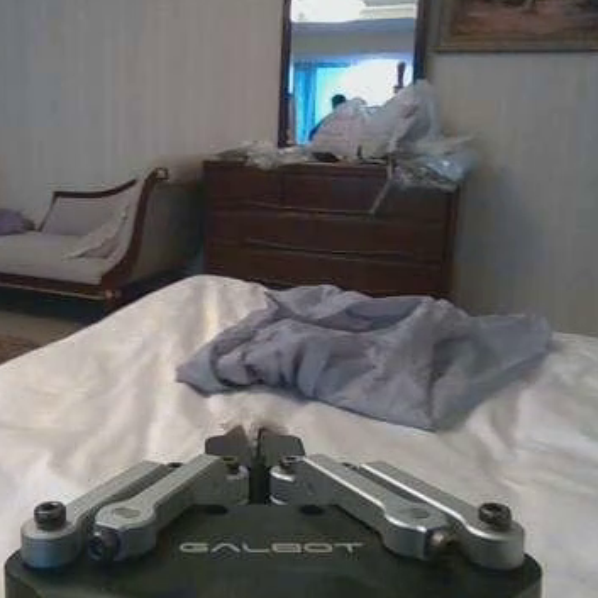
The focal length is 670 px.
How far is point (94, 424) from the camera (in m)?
0.850
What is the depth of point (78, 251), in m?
3.324
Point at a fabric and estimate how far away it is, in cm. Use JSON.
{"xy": [405, 358], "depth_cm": 98.5}
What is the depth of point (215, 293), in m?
1.537
